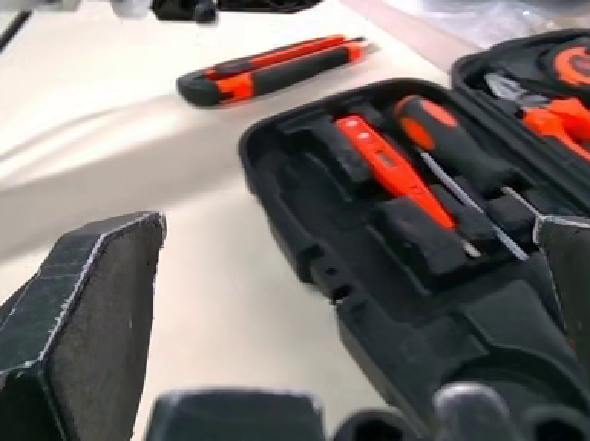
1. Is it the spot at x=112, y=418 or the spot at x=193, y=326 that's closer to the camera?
the spot at x=112, y=418
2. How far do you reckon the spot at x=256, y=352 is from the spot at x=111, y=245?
8.4 inches
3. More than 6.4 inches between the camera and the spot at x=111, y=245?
no
